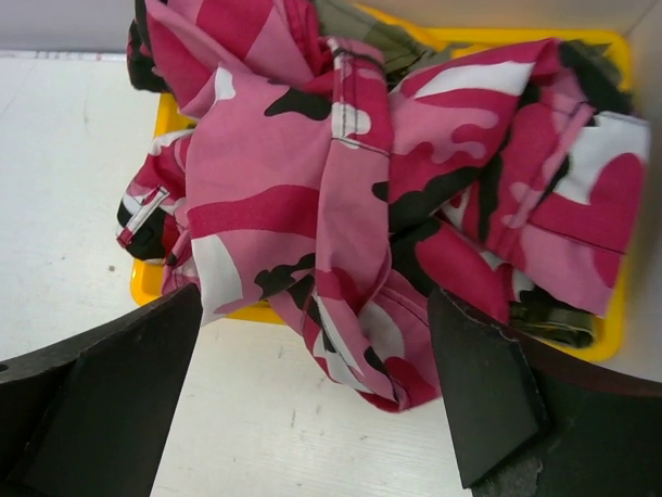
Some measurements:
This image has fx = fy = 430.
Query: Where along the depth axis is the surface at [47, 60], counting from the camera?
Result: About 0.460 m.
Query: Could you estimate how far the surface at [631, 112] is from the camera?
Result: I'd say 0.217 m.
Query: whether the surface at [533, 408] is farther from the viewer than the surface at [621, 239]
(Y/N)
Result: N
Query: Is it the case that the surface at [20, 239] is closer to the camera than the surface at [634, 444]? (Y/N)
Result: N
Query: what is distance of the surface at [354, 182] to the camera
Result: The depth is 0.219 m.
